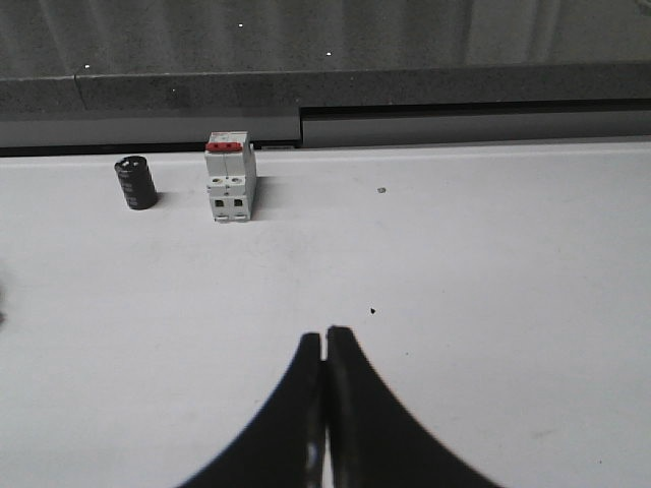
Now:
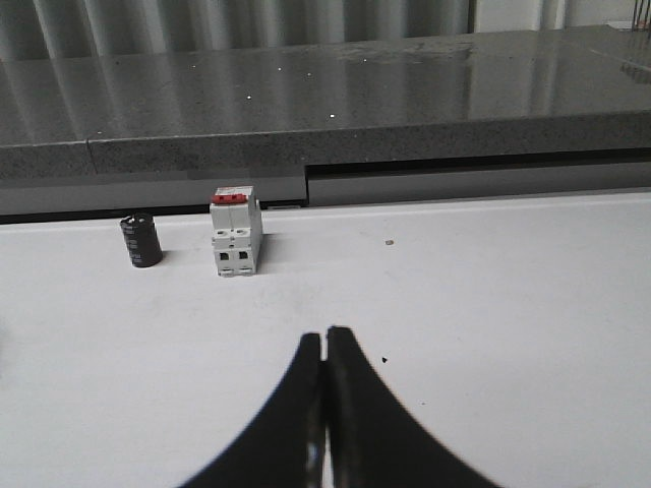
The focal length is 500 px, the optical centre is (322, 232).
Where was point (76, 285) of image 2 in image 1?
[74, 226]
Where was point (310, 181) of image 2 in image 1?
[305, 122]
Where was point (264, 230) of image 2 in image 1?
[258, 172]
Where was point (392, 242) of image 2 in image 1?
[384, 190]
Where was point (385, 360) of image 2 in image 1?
[373, 311]
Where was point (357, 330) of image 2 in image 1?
[348, 281]
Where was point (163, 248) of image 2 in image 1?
[157, 190]
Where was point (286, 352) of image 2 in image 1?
[280, 301]
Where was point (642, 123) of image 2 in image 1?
[641, 73]
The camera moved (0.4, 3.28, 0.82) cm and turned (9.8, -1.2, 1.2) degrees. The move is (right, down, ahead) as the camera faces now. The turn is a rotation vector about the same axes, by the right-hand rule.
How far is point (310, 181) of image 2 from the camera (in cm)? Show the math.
In image 1: (305, 122)
Lens distortion: small
Corrected for the turn = (305, 122) rotated by (-9.8, 1.2, -1.2) degrees = (314, 210)
Disparity in y = 210 − 181 = 29 px
Pixels from centre = 210 − 232 = -22 px
Depth = (focal length × move down − pixels from centre × move ahead) ÷ disparity = (500 × 3.28 − (-22) × 0.82) ÷ 29 = (1640 − (-18.04)) ÷ 29 = 1658.04 ÷ 29 = 57.2 cm
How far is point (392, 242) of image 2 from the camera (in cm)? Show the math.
In image 1: (384, 190)
Lens distortion: small
Corrected for the turn = (384, 190) rotated by (-9.8, 1.2, -1.2) degrees = (395, 274)
Disparity in y = 274 − 242 = 32 px
Pixels from centre = 274 − 232 = 42 px
Depth = (focal length × move down − pixels from centre × move ahead) ÷ disparity = (500 × 3.28 − 42 × 0.82) ÷ 32 = (1640 − 34.44) ÷ 32 = 1605.56 ÷ 32 = 50.2 cm
